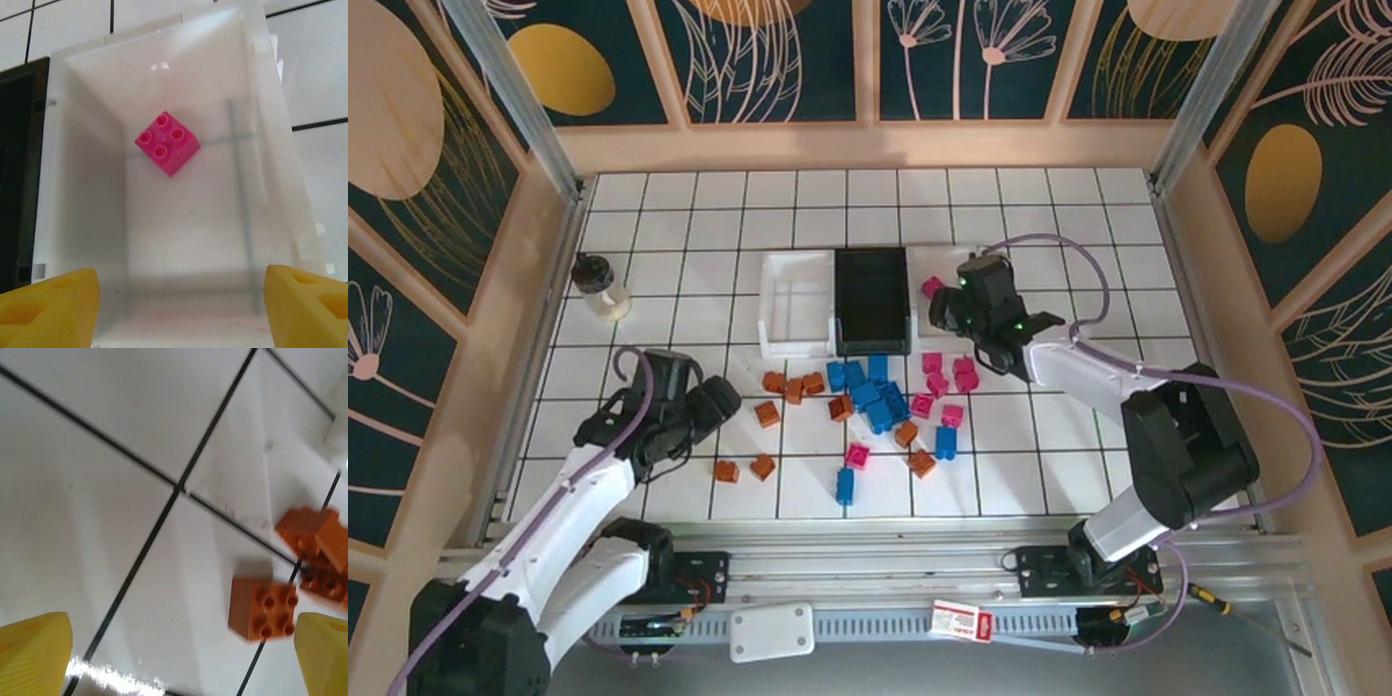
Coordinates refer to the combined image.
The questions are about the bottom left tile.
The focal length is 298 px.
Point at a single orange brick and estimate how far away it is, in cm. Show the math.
Position in the image: (263, 608)
Edge pixels: (230, 606), (294, 613)
Span in pixels = sqrt((294 - 230)^2 + (613 - 606)^2) = 64 px
Actual span: about 3.6 cm
Depth = focal length * actual span / span in pixels = 298 * 3.6 / 64 = 16.8 cm
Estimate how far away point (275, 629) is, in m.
0.163
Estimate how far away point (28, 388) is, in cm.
12.5
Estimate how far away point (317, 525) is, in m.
0.161
